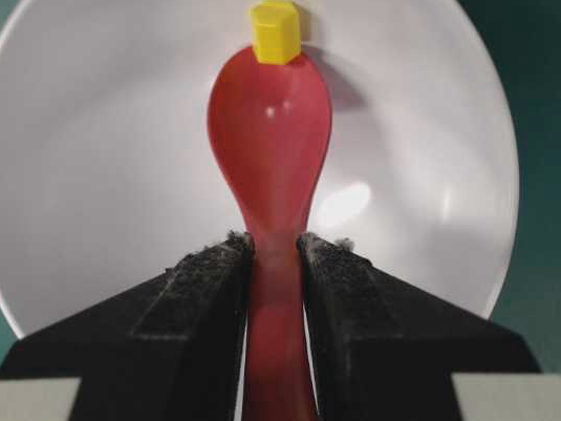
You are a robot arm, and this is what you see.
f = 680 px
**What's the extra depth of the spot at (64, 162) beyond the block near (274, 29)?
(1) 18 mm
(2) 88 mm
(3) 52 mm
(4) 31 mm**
4

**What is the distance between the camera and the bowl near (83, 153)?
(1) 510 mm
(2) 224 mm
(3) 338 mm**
2

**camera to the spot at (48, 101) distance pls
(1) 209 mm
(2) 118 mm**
1

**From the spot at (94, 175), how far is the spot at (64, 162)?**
12 mm

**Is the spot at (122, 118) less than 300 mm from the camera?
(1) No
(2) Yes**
2

